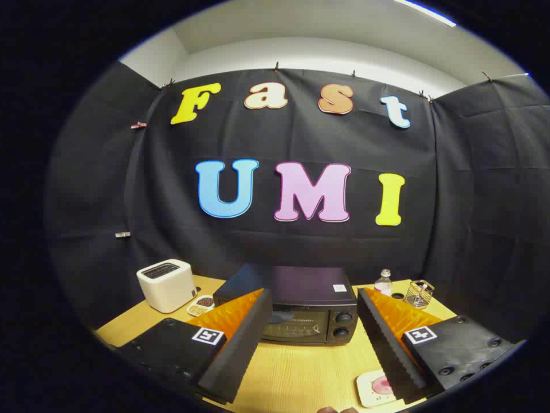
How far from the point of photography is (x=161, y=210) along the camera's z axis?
853 mm

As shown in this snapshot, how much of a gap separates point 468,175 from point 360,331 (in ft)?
3.59

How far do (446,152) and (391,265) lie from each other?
0.90 m

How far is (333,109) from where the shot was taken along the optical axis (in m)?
0.85

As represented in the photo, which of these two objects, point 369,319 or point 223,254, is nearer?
point 369,319

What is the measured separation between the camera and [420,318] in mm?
62

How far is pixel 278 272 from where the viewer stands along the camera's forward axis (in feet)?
1.67

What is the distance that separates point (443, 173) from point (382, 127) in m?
0.50

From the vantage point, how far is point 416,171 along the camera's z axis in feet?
2.72

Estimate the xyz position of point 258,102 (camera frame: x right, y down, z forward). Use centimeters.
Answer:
(-12.3, -63.8, 86.8)

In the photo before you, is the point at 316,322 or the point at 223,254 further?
the point at 223,254

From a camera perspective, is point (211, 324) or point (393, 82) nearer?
point (211, 324)

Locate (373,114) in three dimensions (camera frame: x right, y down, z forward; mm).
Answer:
(525, -620, 845)

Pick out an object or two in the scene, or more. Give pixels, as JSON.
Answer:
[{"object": "white wall", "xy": [309, 54]}, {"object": "light wooden tabletop", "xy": [297, 376]}, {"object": "strip light", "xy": [425, 11]}, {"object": "pale ceiling", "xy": [314, 20]}]

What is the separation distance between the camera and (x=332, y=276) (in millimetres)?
467

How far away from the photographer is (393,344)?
49mm

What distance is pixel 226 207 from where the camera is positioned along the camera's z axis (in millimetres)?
860

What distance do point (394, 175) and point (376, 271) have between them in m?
0.60
